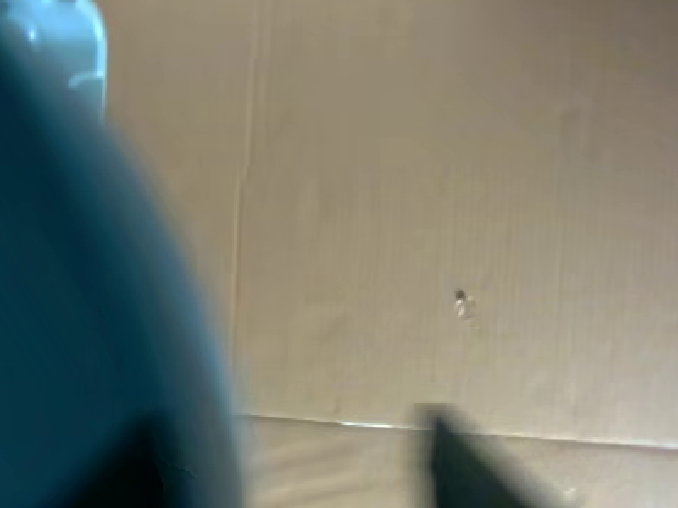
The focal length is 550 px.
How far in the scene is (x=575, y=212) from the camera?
0.467m

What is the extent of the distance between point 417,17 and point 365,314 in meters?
0.257

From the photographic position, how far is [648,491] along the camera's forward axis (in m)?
0.475

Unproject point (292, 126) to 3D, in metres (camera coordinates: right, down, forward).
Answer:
(-0.041, -0.112, 0.477)

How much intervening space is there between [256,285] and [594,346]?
289mm

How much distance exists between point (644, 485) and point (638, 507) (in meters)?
0.020

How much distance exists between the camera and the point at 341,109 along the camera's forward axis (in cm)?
47.5

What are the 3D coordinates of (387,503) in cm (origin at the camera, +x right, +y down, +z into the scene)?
(4.2, 22.2, 49.2)

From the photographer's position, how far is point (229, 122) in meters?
0.480

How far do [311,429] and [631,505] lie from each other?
0.905 feet

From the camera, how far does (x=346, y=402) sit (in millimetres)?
489

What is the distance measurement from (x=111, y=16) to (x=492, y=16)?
335mm

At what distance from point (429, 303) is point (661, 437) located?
217 mm

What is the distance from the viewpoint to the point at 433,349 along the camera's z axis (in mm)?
481

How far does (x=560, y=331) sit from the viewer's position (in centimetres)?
47.2

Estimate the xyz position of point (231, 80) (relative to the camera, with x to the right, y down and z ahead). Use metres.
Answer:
(-0.095, -0.153, 0.479)

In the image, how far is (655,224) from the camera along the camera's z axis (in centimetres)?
46.4

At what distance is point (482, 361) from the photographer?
47.9 centimetres
